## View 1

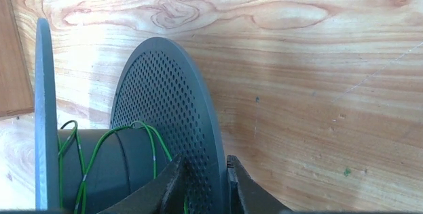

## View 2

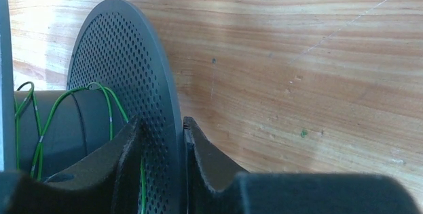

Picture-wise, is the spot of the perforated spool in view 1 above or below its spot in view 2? below
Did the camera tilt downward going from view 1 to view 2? yes
